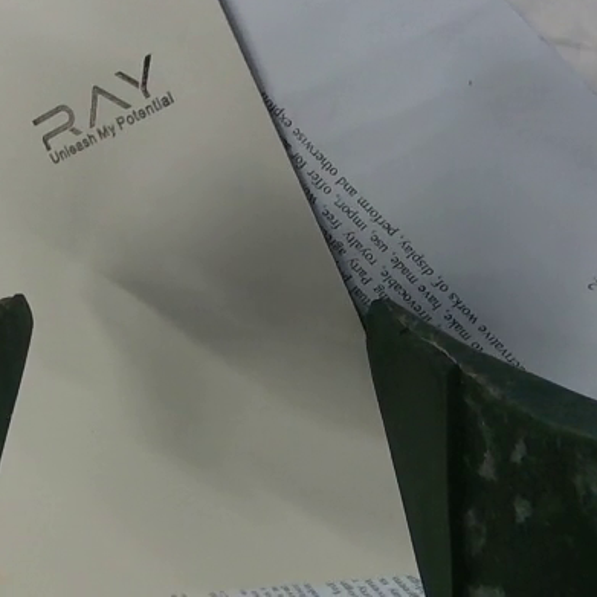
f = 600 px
<question>How far would the fingers have to move in a straight line to touch the sheet at <483, 196>? Tell me briefly.</question>
<answer>About 0.072 m.</answer>
